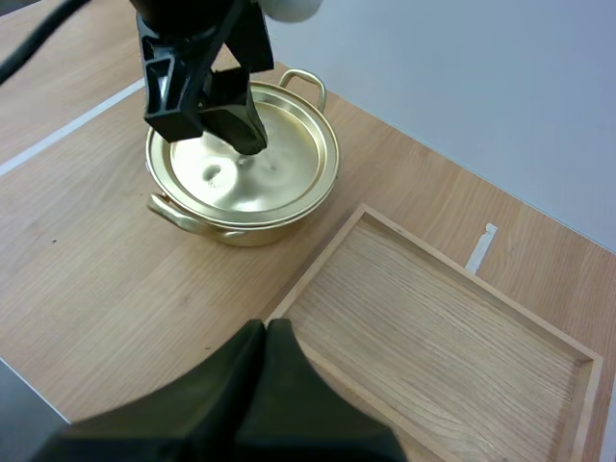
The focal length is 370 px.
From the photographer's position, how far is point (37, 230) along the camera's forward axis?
1.128 feet

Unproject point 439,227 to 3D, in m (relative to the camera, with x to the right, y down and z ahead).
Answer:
(0.141, -0.008, 0.406)

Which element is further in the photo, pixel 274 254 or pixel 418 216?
pixel 418 216

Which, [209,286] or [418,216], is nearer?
[209,286]

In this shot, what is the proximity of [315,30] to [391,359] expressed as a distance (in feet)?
1.246

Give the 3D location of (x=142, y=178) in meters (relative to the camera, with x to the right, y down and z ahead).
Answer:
(-0.175, -0.059, 0.388)

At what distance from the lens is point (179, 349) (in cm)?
30.9

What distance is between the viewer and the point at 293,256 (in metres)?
0.366

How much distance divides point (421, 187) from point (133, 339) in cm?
33.4

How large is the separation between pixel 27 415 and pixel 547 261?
0.494 meters

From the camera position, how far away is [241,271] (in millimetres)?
351

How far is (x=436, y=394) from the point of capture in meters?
0.310

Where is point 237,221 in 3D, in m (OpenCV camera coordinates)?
(-0.057, -0.010, 0.293)

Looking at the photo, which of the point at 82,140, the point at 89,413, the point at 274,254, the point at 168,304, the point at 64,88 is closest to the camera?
the point at 89,413

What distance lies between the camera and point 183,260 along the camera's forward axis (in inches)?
13.75

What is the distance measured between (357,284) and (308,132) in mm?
153

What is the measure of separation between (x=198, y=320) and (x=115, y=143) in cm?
22.5

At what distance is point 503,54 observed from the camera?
1.128 ft

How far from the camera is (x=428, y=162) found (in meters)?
0.454

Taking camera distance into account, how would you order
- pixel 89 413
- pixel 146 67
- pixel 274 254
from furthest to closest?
pixel 274 254
pixel 89 413
pixel 146 67

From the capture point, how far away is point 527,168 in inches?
16.12

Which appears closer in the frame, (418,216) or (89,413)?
(89,413)

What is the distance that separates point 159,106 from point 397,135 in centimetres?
35.5
